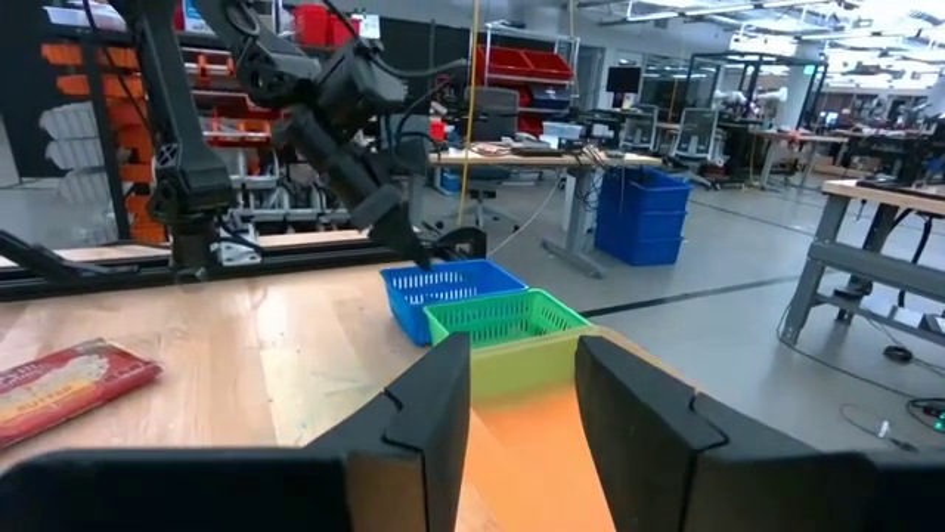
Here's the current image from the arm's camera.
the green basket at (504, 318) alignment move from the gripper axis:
2.2 centimeters to the right and 19.3 centimeters down
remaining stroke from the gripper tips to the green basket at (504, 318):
40.3 centimeters
